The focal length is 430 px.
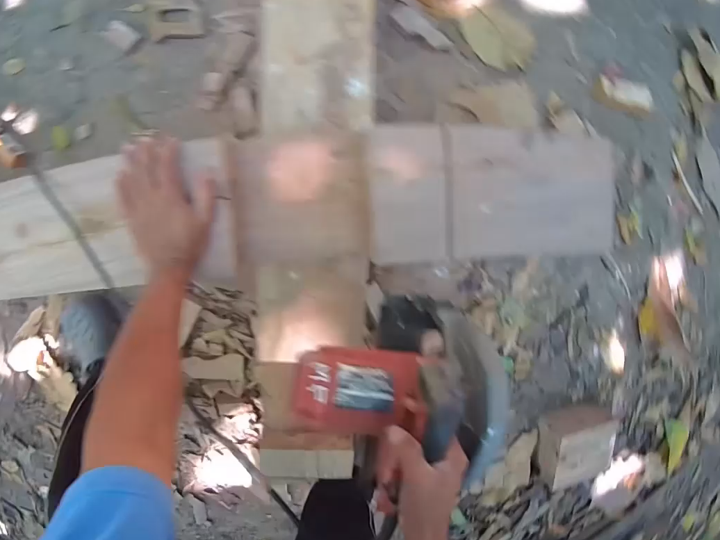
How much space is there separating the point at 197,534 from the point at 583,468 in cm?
109.6

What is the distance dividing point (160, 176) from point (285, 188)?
17.8 centimetres

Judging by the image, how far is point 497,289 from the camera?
0.969 m

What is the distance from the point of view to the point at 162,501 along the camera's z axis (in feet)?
0.753

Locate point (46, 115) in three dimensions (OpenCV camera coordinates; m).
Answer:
(-0.759, -0.411, 0.802)

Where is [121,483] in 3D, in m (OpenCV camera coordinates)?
(-0.145, 0.132, 0.210)

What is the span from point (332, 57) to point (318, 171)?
7.90 inches

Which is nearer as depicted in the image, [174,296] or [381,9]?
[174,296]

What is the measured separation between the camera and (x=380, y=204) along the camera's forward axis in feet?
1.712

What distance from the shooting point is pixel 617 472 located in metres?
1.093

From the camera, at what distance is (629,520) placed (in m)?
1.129

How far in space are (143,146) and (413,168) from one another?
328 millimetres

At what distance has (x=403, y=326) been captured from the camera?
55.1 centimetres

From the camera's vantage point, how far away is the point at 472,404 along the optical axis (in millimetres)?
434

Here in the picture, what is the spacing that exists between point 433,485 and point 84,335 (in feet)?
2.670

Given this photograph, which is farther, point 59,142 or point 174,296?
point 59,142

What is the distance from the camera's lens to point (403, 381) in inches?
17.13

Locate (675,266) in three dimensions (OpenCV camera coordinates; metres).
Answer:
(0.948, -0.032, 1.013)

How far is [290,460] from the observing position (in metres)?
0.708

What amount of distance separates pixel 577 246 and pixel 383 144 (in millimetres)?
308
